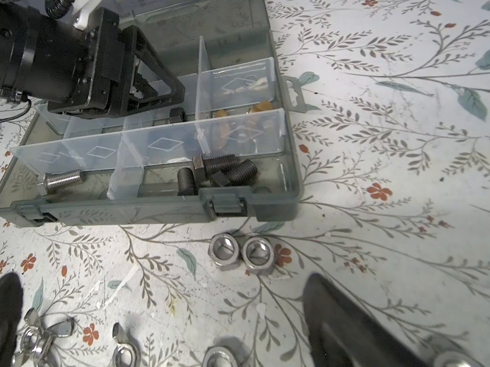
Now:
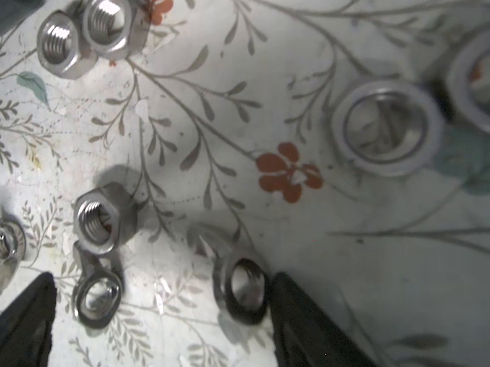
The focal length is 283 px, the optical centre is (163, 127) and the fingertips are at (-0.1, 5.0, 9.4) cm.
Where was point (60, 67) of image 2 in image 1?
[221, 262]
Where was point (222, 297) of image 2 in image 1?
out of view
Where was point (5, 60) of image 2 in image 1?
[172, 235]
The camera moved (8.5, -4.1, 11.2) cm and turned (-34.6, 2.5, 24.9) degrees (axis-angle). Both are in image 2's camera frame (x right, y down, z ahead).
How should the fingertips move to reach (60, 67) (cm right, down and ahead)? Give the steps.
Same point in image 1: (221, 262)
Lens distortion: small
Without the rotation = (221, 262) rotated by (34.6, -2.5, -24.9) degrees = (217, 55)
Disparity in x = 217 - 60 = 157 px
Pixels from centre = 217 - 163 = 54 px
Depth = (focal length · move right - pixels from centre · move ahead) / disparity = (283 · 8.5 - 54 · 11.2) / 157 = (2405.5 - 604.8) / 157 = 1800.7 / 157 = 11.5 cm
Right of the camera = (x - centre x) · depth / focal length = (60 - 163) · 11.5 / 283 = -4.2 cm
Down from the camera = (y - centre y) · depth / focal length = (67 - 127) · 11.5 / 283 = -2.4 cm
From the fingertips = (right, down, depth) - fingertips = (-4.2, -2.4, 11.5) - (-0.1, 5.0, 9.4) = (-4.1, -7.4, 2.1) cm
Is that point where the fingertips would close? no
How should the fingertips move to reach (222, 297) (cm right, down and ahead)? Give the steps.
Same point in image 1: out of view, so can't triangulate
Depth ≈ 9.4 cm
Right of the camera ≈ 2.0 cm
Down from the camera ≈ 5.3 cm
From the fingertips = (right, down, depth) - fingertips = (2.0, 5.3, 9.4) - (-0.1, 5.0, 9.4) = (2.1, 0.3, 0.0) cm
Is that point where the fingertips would close? maybe
